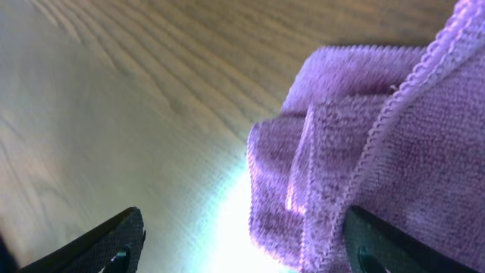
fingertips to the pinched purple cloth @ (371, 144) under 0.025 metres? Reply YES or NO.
NO.
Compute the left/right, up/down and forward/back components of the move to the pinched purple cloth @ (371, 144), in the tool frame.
0.053 metres to the right, 0.027 metres up, 0.017 metres forward.
